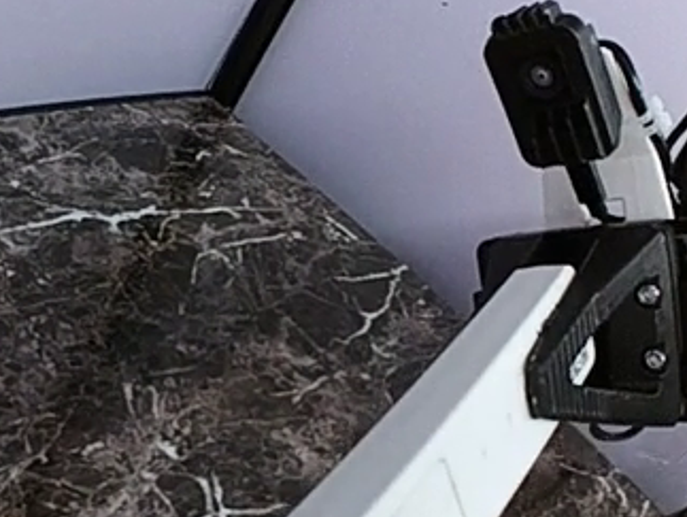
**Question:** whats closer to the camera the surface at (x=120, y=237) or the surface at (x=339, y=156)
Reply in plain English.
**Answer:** Should be the surface at (x=120, y=237).

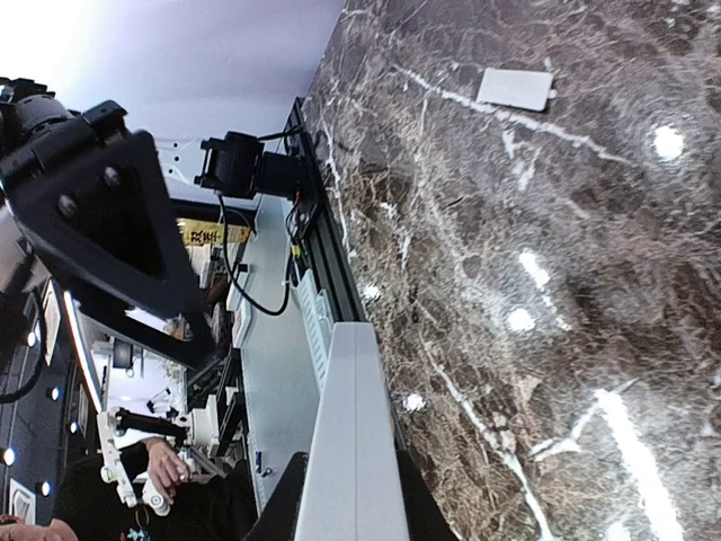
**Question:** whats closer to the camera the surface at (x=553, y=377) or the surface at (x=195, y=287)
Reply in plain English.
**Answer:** Should be the surface at (x=195, y=287).

